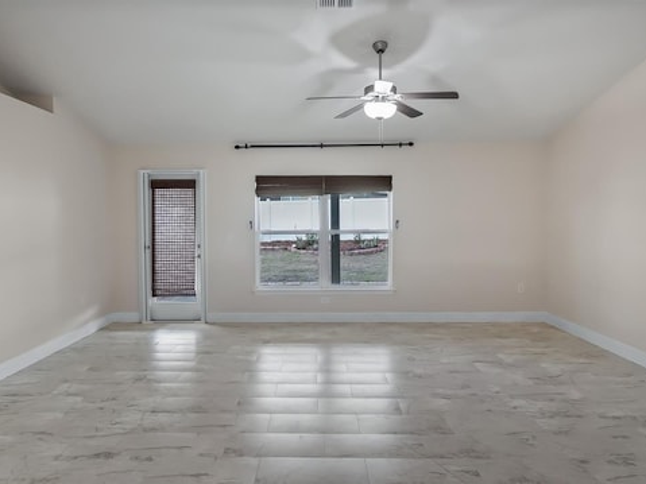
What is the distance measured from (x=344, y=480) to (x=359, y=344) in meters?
2.70

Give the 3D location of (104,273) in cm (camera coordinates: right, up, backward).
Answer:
(-285, -40, -595)

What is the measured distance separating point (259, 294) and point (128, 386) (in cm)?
261

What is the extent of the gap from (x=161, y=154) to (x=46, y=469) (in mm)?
4464

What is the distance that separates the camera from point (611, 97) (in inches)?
185

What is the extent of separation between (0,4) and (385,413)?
14.3 ft

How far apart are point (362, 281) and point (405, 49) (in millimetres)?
3214

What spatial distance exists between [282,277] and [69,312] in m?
2.63

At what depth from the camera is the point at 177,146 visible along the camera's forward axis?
6151 millimetres

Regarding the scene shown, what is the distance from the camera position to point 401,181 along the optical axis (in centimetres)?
618

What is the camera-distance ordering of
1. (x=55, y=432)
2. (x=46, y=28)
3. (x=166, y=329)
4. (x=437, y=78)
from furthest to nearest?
(x=166, y=329)
(x=437, y=78)
(x=46, y=28)
(x=55, y=432)

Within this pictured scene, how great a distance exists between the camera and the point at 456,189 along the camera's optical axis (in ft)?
20.3

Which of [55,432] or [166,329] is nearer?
[55,432]

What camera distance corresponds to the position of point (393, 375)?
3997 millimetres

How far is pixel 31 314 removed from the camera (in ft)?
14.6

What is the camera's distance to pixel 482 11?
366 cm

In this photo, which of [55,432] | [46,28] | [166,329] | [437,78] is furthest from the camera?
[166,329]

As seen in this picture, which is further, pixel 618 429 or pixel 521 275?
pixel 521 275

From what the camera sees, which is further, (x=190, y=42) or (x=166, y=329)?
(x=166, y=329)

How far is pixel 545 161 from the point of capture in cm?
613

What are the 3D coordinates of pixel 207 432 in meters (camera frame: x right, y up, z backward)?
(-0.74, -1.21, -2.91)

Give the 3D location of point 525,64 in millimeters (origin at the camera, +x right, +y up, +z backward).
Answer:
(1951, 1717, -4411)

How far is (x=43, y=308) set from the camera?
15.3 feet
